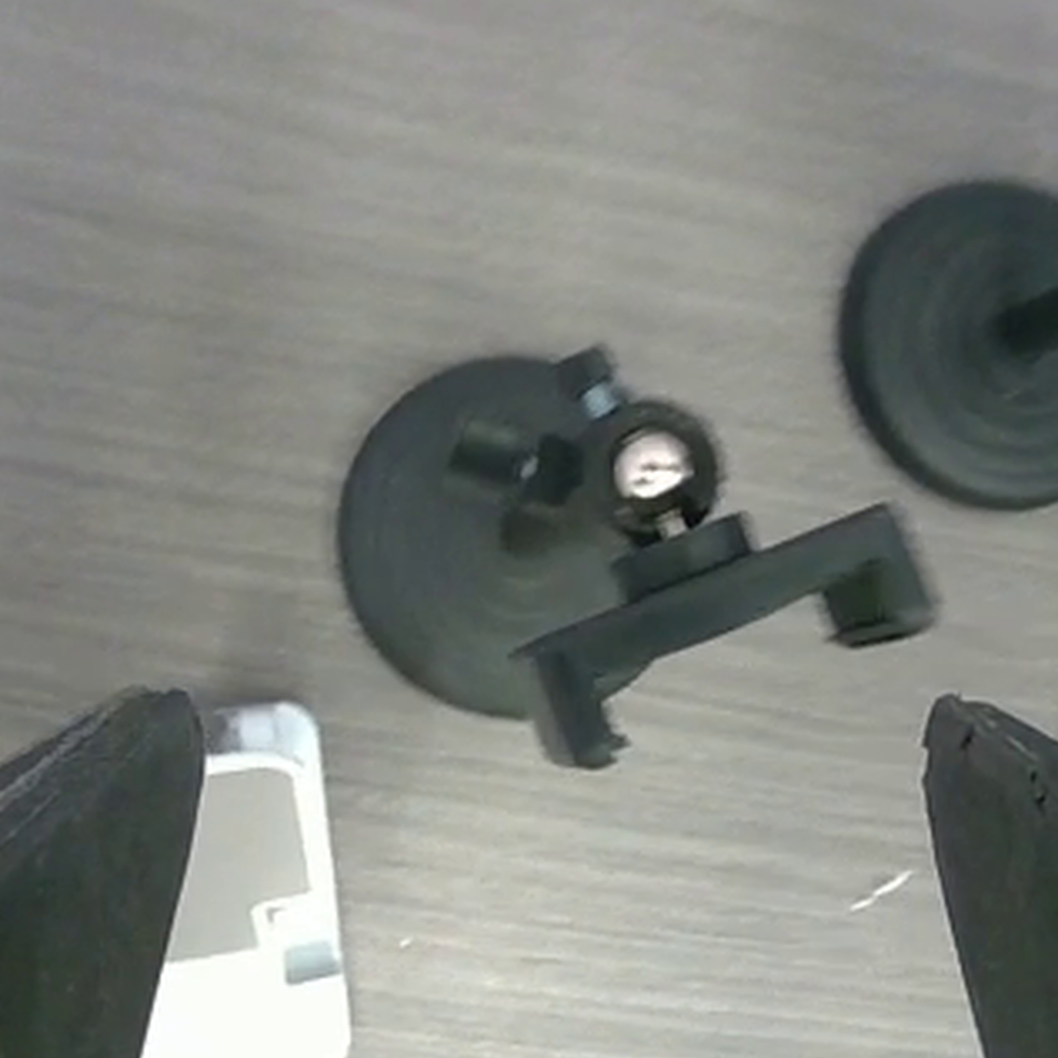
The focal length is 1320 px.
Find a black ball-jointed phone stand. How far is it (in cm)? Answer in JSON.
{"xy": [515, 615], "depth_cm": 39.4}
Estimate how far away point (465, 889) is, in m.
0.401
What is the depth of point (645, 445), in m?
0.240
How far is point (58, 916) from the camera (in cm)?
10.7
